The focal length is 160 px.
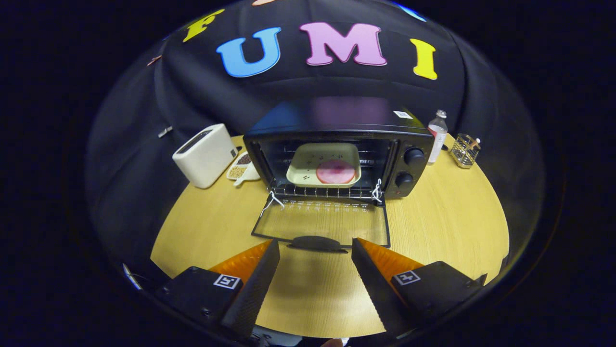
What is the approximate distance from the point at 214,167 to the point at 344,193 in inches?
16.07

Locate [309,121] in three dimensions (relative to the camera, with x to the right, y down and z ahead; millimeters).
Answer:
(-6, -105, 234)

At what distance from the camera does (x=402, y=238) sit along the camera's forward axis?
0.825ft

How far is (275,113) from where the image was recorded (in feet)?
0.96

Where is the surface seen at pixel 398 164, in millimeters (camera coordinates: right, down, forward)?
(144, -29, 237)

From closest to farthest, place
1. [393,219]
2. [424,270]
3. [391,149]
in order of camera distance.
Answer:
[424,270]
[391,149]
[393,219]

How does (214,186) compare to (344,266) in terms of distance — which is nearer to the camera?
(344,266)

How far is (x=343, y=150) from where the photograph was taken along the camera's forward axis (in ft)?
1.12

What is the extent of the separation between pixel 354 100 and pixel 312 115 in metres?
0.14

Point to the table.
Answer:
(447, 226)

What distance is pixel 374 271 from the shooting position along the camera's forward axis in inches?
3.33

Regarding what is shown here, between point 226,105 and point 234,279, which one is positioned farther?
point 226,105

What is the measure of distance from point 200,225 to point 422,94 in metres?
1.08

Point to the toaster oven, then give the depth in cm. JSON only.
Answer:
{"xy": [337, 144], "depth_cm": 35.8}

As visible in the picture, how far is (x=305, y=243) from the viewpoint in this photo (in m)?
0.28

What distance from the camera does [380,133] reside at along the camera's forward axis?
195mm

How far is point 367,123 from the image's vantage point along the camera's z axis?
0.699 feet

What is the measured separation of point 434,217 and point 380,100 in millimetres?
330

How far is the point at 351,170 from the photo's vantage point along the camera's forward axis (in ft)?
0.96
